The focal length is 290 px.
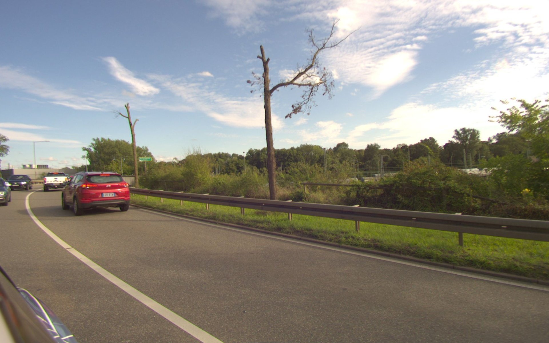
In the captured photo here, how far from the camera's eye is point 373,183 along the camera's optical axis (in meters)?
10.1

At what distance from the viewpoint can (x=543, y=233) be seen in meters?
4.19

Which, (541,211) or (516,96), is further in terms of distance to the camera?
(516,96)

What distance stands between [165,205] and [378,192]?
8.68 m

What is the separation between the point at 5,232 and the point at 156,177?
45.3ft

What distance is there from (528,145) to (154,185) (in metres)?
21.8

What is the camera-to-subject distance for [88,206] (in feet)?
33.1

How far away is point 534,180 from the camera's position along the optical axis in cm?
897

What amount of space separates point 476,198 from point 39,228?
41.9 ft

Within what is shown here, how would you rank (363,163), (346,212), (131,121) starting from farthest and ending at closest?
(131,121), (363,163), (346,212)

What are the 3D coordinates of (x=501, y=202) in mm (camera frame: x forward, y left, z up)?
(7879, -6385, -861)

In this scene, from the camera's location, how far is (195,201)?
34.3ft

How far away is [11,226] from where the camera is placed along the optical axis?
8.60m

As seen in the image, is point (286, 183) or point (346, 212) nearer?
point (346, 212)

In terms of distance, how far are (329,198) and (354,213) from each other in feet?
18.9

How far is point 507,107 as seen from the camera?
29.5ft

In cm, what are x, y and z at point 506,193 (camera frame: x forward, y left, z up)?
(871, -721, -67)

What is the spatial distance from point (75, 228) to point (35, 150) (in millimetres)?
66868

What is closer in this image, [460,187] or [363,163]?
[460,187]

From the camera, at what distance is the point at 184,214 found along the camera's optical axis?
10295mm

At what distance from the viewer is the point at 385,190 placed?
1075cm

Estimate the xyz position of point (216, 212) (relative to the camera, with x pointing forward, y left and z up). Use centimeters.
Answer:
(981, 186, -140)

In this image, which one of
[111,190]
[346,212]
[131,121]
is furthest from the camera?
[131,121]
